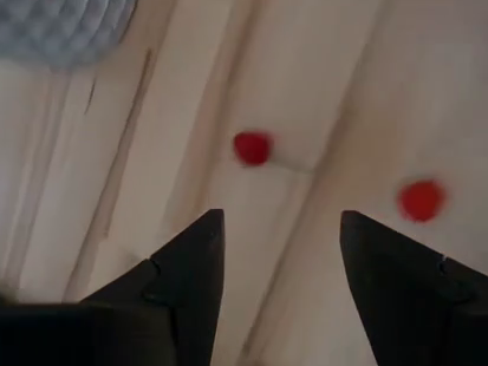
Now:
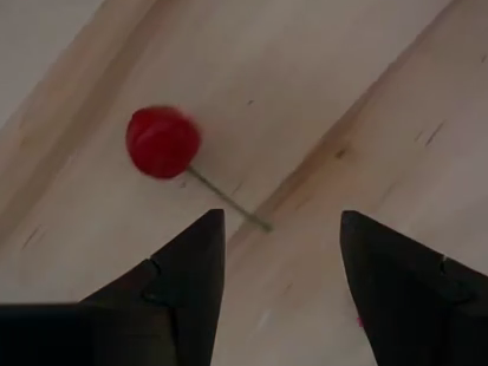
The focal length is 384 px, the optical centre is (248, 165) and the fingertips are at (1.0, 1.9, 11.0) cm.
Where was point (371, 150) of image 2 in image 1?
[369, 110]
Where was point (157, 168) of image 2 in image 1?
[252, 162]
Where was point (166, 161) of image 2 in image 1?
[254, 156]
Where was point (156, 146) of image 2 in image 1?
[248, 149]
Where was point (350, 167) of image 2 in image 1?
[360, 124]
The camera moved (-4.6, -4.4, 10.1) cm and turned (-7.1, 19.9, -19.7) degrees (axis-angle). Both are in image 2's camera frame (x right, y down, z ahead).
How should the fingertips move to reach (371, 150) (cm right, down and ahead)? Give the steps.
Match in image 1: (369, 110)
Lens distortion: small
Corrected for the turn = (369, 110) rotated by (7.1, -19.9, 19.7) degrees = (254, 86)
Parallax in x = 254 - 371 = -117 px
Pixels from centre = 254 - 248 = 6 px
Depth = (focal length * move right - pixels from centre * move ahead) / parallax = (384 * (-4.6) - 6 * 10.1) / (-117) = (-1766.4 - 60.6) / (-117) = -1827 / (-117) = 15.6 cm
Right of the camera = (x - centre x) * depth / focal length = (371 - 248) * 15.6 / 384 = 5.0 cm
Down from the camera = (y - centre y) * depth / focal length = (150 - 165) * 15.6 / 384 = -0.6 cm
Offset = (right, down, depth) - fingertips = (5.0, -0.6, 15.6) - (1.0, 1.9, 11.0) = (4.0, -2.5, 4.6) cm
Between the fingers? no
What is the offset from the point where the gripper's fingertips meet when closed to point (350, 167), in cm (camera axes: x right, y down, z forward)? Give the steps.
Match in image 1: (360, 124)
Lens distortion: small
Corrected for the turn = (360, 124) rotated by (7.1, -19.9, 19.7) degrees = (242, 95)
Parallax in x = 242 - 350 = -108 px
Pixels from centre = 242 - 248 = -6 px
Depth = (focal length * move right - pixels from centre * move ahead) / parallax = (384 * (-4.6) - (-6) * 10.1) / (-108) = (-1766.4 - (-60.6)) / (-108) = -1705.8 / (-108) = 15.8 cm
Right of the camera = (x - centre x) * depth / focal length = (350 - 248) * 15.8 / 384 = 4.2 cm
Down from the camera = (y - centre y) * depth / focal length = (167 - 165) * 15.8 / 384 = 0.1 cm
Offset = (right, down, depth) - fingertips = (4.2, 0.1, 15.8) - (1.0, 1.9, 11.0) = (3.2, -1.8, 4.8) cm
Between the fingers? no
